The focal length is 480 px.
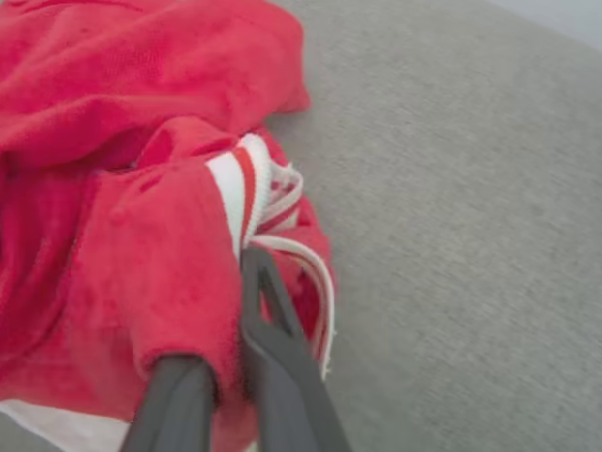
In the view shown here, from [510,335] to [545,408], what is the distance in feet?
0.09

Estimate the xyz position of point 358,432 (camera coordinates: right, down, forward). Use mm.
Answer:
(20, 76, 190)

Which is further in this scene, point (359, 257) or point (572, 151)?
point (572, 151)

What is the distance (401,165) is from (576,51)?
0.17 metres

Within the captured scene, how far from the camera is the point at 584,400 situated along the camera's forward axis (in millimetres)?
206

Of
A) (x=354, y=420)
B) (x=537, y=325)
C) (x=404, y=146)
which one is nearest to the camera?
(x=354, y=420)

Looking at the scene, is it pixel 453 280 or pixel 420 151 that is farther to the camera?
pixel 420 151

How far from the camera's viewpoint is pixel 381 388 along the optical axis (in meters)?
0.20

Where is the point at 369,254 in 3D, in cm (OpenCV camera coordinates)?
(2.9, 1.2, 21.8)

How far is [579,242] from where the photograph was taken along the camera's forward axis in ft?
0.78

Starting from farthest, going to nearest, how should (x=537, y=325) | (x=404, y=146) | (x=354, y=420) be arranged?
(x=404, y=146) → (x=537, y=325) → (x=354, y=420)

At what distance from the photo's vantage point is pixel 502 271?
22.5 cm

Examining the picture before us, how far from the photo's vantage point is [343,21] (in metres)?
0.29

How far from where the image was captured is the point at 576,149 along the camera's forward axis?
267 mm

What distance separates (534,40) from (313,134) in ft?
0.57

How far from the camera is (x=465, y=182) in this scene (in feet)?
0.80

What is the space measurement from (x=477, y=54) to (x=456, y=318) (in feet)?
0.55

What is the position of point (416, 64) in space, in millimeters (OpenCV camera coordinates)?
(66, -94, 282)

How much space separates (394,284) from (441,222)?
1.58 inches

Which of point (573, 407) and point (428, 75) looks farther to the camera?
point (428, 75)

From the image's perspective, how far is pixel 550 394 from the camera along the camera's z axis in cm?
20.5

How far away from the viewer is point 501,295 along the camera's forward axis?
0.719 ft

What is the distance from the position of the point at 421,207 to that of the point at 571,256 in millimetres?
68
